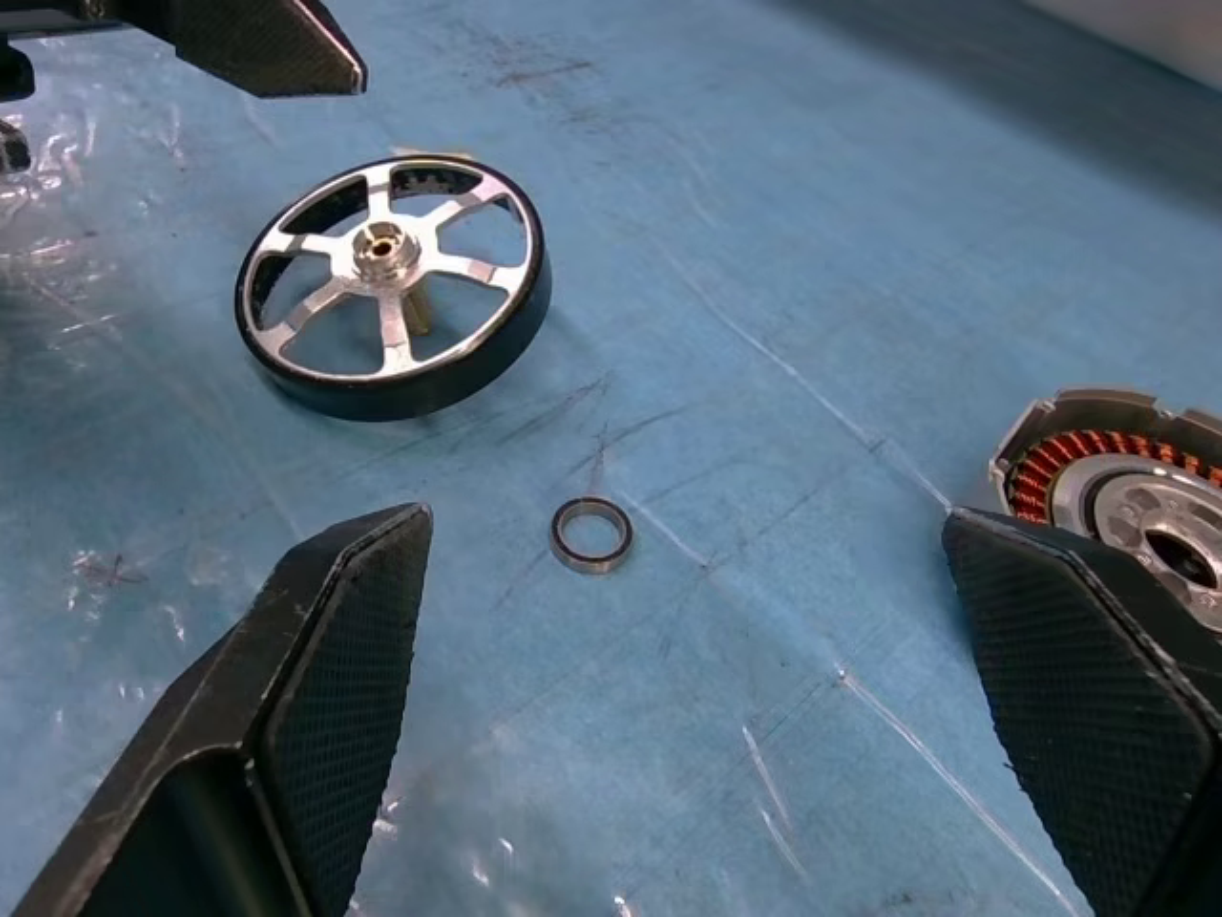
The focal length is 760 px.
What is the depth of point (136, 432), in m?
0.185
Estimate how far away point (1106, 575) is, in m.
0.074
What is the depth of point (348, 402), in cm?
18.6
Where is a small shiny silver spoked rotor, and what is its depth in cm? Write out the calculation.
Position in the image: (384, 256)
Edge pixels: (269, 374), (529, 200)
Size in the image = √((529 - 269)² + (374 - 200)²) = 313 px
Actual size ≈ 8.2 cm
Distance from the camera = focal length × actual size / size in the image = 760 × 8.2 / 313 = 19.9 cm
